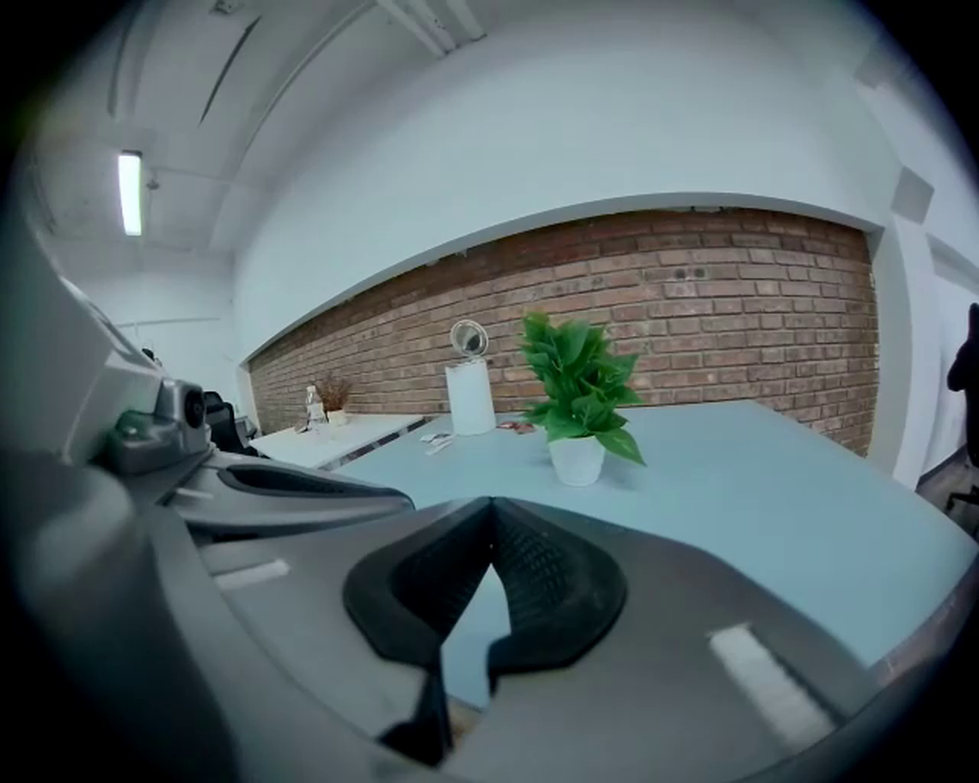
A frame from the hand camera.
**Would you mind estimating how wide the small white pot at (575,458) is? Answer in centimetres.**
7.8 centimeters

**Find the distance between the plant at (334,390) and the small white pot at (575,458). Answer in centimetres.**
107.5 centimeters

